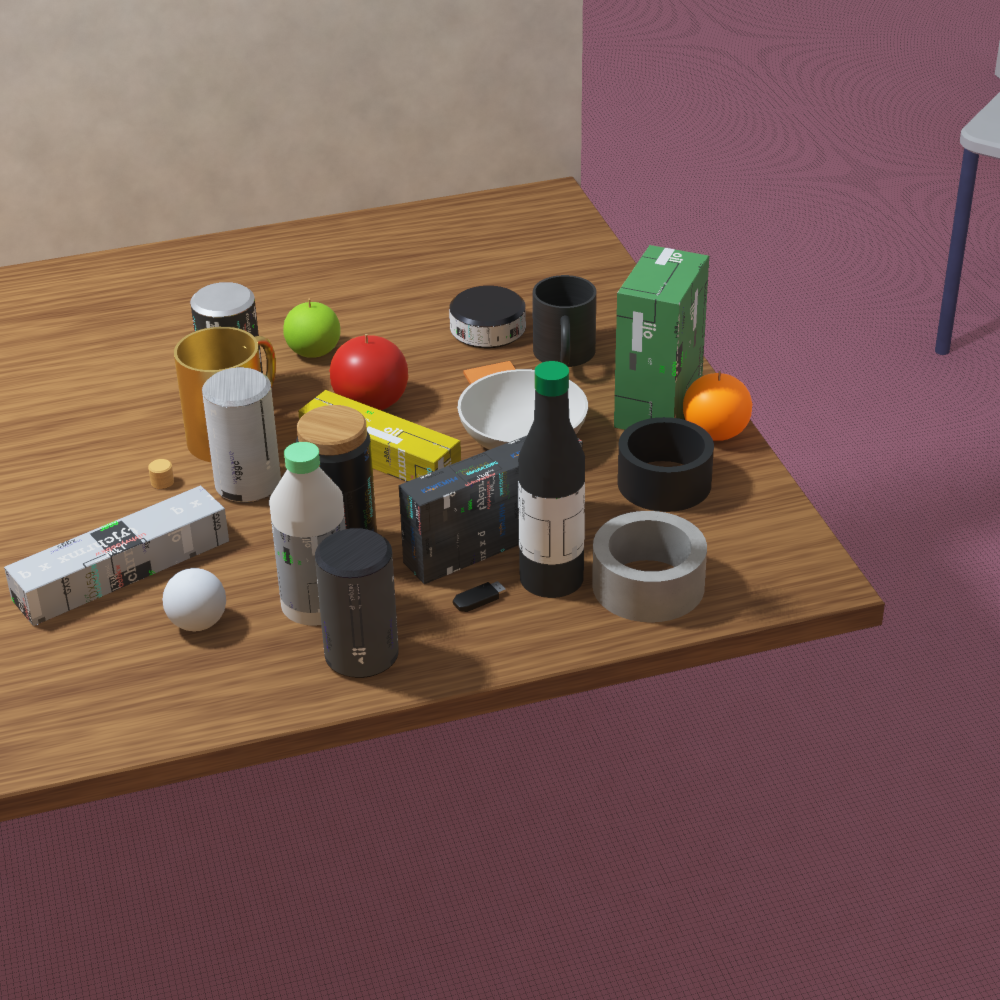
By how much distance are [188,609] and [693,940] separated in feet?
3.598

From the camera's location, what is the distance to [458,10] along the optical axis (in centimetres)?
222.7

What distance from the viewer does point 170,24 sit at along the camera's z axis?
2.133m

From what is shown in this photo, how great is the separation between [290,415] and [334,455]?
0.297 metres

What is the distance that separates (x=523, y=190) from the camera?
2.376 m

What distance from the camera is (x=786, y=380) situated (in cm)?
356.3

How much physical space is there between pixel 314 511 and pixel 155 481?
0.982 ft

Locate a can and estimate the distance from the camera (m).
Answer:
[357,602], 1.596 m

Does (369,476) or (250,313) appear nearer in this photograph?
(369,476)

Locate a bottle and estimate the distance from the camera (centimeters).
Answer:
(303, 529), 164.4 centimeters

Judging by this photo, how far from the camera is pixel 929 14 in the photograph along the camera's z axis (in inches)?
194.43

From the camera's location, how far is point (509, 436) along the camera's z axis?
193.8 centimetres

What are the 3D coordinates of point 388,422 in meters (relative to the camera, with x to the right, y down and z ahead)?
(-0.113, -0.078, 1.902)

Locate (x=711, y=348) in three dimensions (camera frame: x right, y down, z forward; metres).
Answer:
(0.412, -0.295, 3.658)

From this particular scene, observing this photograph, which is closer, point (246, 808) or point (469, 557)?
point (469, 557)

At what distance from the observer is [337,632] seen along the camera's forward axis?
1622mm

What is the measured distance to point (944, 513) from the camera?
127.02 inches

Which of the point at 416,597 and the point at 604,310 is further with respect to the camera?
the point at 604,310

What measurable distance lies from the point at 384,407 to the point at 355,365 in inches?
2.27
